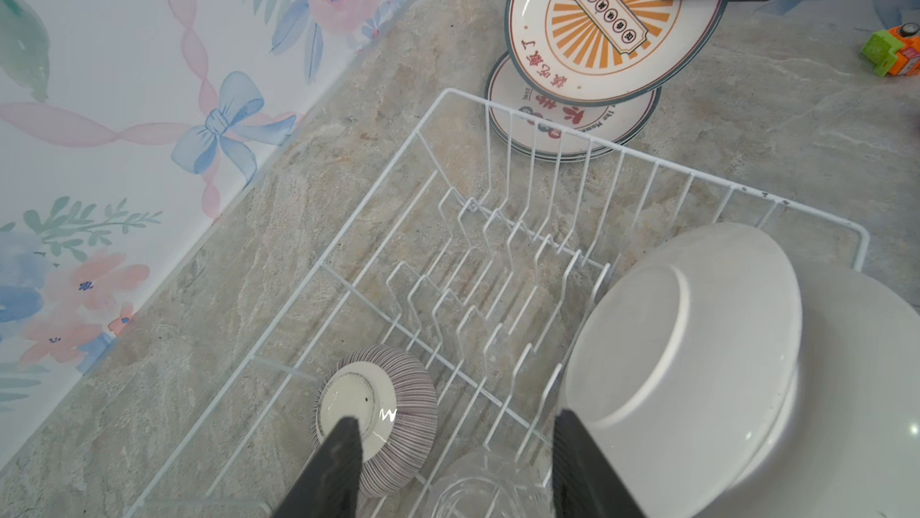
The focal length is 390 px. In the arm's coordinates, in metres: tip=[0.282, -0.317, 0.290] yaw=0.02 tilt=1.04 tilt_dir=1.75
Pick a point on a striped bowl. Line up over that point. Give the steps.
Striped bowl: at (383, 416)
Spot straight below the gripper: (532, 459)
Gap right in the image ≈ -0.103 m
Gap up in the image ≈ 0.028 m
Image right, in the arm's axes = (cos(yaw), sin(yaw)) = (cos(0.02), sin(0.02)) = (1.000, 0.020)
Image up, in the arm's axes = (-sin(yaw), cos(yaw)) = (-0.020, 1.000)
Move = gap right × image right + gap up × image up = -0.103 × (1.000, 0.020) + 0.028 × (-0.020, 1.000) = (-0.104, 0.026) m
New position = tip + move = (0.282, -0.317) + (-0.104, 0.026) = (0.178, -0.291) m
Distance to move = √((-0.104)² + 0.026²) = 0.107 m
Lined up before moving (within 0.02 m)? 0.107 ≥ 0.02, so no
